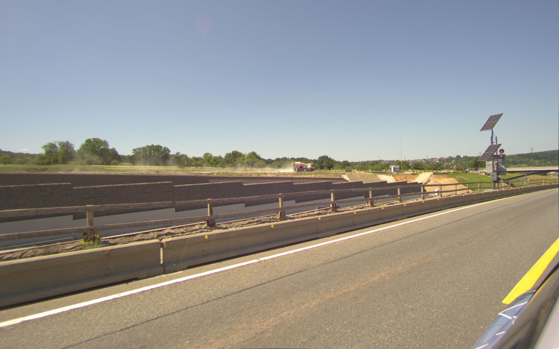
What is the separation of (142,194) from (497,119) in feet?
114

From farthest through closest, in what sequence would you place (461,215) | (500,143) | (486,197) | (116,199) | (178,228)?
(178,228), (116,199), (500,143), (486,197), (461,215)

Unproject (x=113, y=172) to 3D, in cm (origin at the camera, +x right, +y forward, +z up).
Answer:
(-4265, 7588, -45)

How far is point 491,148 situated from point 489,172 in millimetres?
2352

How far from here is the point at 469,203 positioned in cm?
1428

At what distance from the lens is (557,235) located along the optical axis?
22.7 ft

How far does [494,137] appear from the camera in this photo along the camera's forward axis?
2350cm

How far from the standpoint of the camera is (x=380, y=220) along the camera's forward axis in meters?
8.74

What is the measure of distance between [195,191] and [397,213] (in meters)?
30.5

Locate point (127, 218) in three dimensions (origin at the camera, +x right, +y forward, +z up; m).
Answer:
(-16.03, 31.20, -4.94)

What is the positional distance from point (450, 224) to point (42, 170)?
9260 centimetres

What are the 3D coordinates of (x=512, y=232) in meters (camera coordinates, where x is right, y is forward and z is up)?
(5.88, 7.19, -1.47)

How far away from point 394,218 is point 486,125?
66.5 feet

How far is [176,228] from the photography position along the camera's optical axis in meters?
34.1

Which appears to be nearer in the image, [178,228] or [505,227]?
[505,227]

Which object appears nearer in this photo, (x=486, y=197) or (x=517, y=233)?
(x=517, y=233)

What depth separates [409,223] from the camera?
8630mm

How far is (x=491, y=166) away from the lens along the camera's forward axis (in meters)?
24.1

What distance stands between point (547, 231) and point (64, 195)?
34218 millimetres

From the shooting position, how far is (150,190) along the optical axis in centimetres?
3312

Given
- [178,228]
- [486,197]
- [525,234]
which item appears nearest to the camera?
[525,234]

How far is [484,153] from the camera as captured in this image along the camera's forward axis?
23302mm

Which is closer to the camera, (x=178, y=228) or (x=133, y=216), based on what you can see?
(x=133, y=216)
